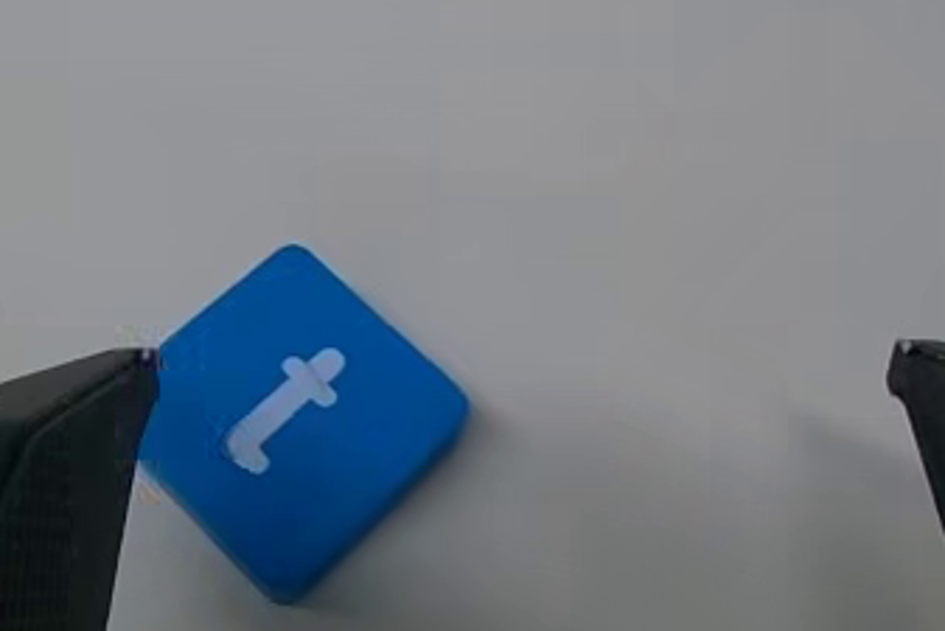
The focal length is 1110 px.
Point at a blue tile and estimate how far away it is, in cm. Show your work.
Location: (301, 413)
Endpoints: (191, 513), (382, 322)
Size in the image = √((382 - 191)² + (513 - 322)²) = 270 px
Actual size ≈ 3.1 cm
Distance = focal length × actual size / size in the image = 1110 × 3.1 / 270 = 12.7 cm
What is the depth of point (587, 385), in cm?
13.5
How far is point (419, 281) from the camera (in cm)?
14.1
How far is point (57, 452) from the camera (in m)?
0.078
